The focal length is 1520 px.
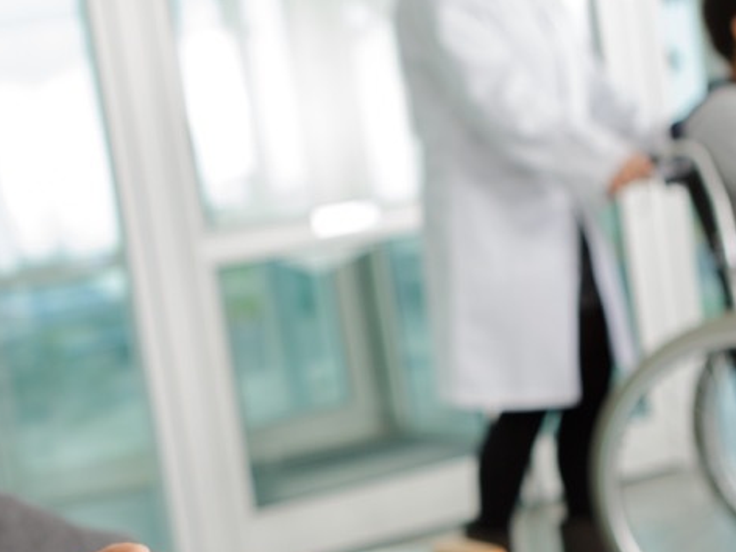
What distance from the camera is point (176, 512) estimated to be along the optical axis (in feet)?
11.1

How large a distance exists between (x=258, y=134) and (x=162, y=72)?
0.93 feet

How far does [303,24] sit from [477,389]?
1.10m

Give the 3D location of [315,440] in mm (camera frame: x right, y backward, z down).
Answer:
(-124, -3625, 391)

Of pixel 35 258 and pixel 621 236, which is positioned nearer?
pixel 35 258

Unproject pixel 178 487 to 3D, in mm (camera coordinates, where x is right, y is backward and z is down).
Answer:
(-423, -3385, 474)

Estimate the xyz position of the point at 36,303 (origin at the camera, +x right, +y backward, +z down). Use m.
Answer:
(-0.73, -3.33, 0.06)

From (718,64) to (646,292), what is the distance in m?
0.84

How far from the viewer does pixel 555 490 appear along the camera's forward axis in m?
3.95

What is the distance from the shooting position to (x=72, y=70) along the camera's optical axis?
3331 mm

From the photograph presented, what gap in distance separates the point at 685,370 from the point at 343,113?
3.97ft

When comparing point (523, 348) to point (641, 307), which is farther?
point (641, 307)

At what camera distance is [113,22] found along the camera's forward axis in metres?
3.31

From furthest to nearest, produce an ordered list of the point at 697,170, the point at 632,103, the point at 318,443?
1. the point at 318,443
2. the point at 632,103
3. the point at 697,170

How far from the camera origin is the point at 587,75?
3.05 meters

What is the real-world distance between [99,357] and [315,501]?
621 mm

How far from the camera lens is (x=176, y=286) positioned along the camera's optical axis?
338cm

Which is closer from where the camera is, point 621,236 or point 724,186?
point 724,186

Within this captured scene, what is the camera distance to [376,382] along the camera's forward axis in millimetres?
3700

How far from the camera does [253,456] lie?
353 centimetres

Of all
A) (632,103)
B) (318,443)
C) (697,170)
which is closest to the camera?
(697,170)

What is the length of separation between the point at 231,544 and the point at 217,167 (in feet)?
2.83

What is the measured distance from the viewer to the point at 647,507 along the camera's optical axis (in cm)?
377
